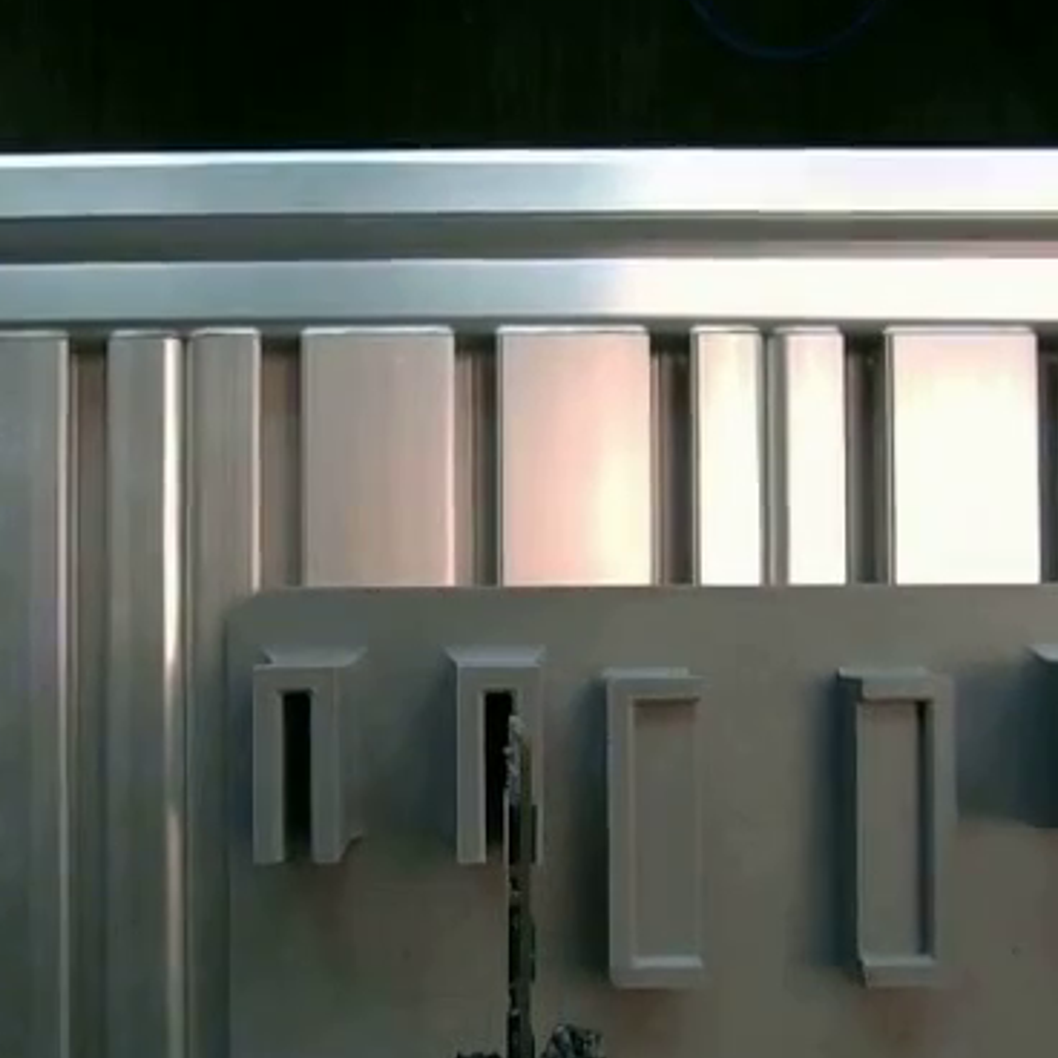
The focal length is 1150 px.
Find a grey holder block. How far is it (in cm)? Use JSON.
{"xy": [656, 884], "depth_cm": 21.4}
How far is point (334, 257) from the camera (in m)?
0.231
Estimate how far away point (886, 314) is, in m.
0.229
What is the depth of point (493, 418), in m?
0.231
